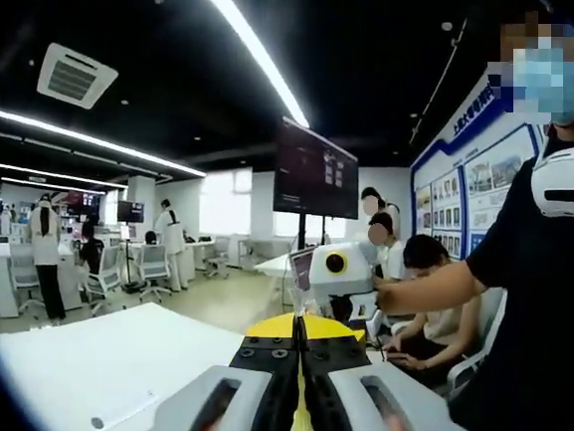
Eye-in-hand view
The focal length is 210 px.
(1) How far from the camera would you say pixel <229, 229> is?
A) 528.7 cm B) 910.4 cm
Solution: A) 528.7 cm
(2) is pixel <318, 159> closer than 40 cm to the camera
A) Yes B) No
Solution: B) No
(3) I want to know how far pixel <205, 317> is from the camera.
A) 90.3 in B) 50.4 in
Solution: A) 90.3 in
